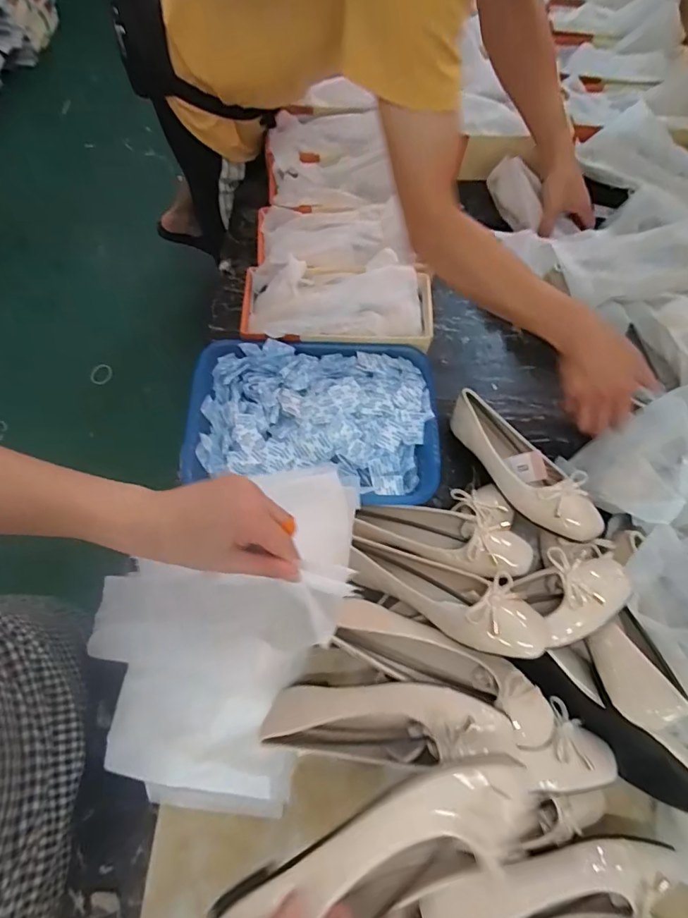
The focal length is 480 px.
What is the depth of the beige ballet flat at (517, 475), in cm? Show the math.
Opposite edges: (451, 416), (602, 535)
Actual size ≈ 25.5 cm
Size in pixels = √((602 - 451)² + (535 - 416)²) = 192 px
Depth = focal length · actual size / size in pixels = 480 · 25.5 / 192 = 63.8 cm
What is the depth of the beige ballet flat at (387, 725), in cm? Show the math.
Opposite edges: (261, 726), (512, 726)
Actual size ≈ 25.6 cm
Size in pixels = 512 - 261 = 251 px
Depth = focal length · actual size / size in pixels = 480 · 25.6 / 251 = 49.0 cm
